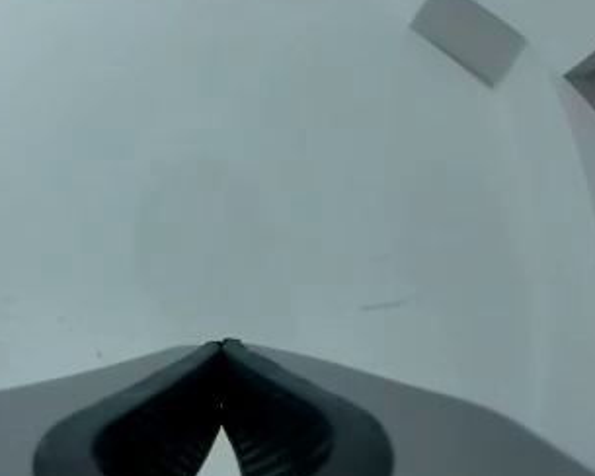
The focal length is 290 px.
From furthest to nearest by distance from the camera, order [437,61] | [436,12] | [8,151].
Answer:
[437,61], [436,12], [8,151]

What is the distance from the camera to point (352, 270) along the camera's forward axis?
48.1cm

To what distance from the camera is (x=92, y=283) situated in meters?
0.409

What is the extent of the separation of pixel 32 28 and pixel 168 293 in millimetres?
717

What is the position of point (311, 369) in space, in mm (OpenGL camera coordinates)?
(26, -204, -456)

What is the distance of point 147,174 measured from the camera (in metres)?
0.439

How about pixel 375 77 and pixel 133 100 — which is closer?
pixel 133 100

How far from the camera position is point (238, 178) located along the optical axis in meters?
0.465

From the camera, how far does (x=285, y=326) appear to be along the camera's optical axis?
456 millimetres

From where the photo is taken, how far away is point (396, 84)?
0.532 meters

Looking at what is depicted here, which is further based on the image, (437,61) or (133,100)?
(437,61)

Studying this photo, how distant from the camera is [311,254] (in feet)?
1.552

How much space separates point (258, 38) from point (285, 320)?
521mm

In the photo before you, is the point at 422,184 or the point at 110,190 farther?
the point at 422,184

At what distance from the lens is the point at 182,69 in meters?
0.465

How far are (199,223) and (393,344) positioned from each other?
36.6 centimetres

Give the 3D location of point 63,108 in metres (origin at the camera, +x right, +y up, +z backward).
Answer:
(-0.443, 0.246, -0.418)

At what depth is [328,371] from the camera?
460mm

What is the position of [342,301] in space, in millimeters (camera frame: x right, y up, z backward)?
(71, -99, -474)

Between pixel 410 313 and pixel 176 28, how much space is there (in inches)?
27.07

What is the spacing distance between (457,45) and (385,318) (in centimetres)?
55.1

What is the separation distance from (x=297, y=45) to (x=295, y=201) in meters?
0.315

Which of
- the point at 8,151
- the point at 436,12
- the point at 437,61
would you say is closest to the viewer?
the point at 8,151
